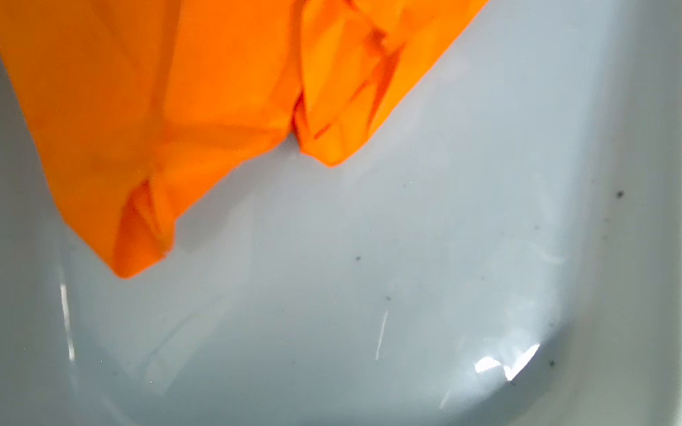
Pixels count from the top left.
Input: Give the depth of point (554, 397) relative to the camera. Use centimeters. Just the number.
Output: 9.4
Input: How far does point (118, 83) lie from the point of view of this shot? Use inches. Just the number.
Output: 2.9
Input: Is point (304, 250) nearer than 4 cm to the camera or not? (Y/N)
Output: N
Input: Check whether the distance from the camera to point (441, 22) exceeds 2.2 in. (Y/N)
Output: Y
